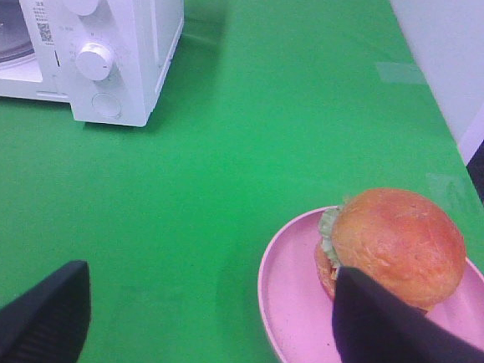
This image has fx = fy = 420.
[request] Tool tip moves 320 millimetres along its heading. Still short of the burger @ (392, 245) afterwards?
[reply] No.
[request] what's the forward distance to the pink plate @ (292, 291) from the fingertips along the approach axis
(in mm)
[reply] About 217 millimetres.
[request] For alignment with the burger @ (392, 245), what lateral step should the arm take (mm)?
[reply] 130 millimetres to the right.
